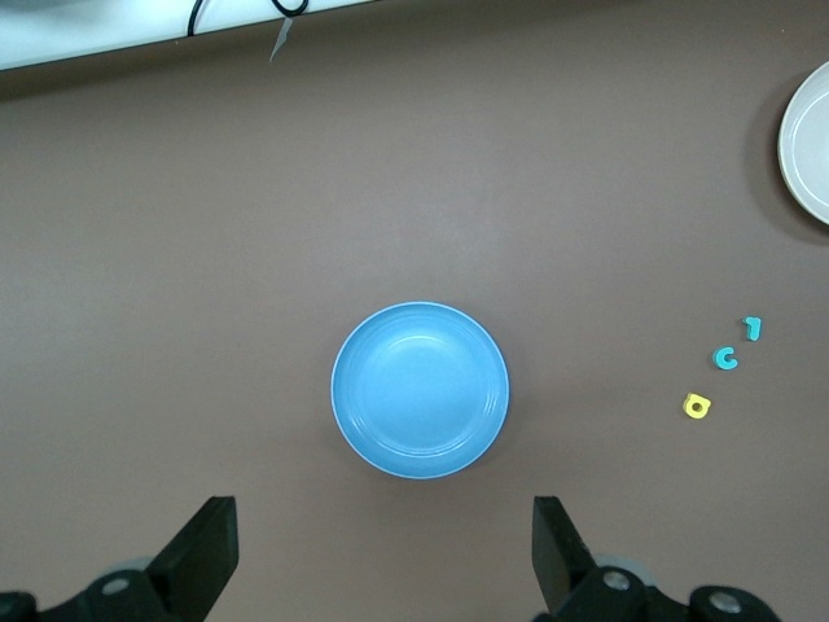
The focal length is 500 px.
Any idea how wide the blue plate located at (419, 379) is (millimetres)? Leave out the unit.
196
